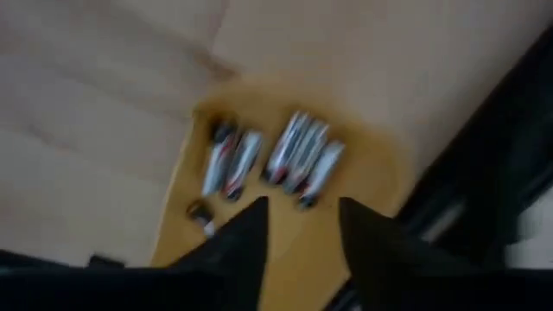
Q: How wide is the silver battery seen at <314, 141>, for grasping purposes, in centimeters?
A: 1.5
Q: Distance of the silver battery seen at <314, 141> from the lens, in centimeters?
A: 17.4
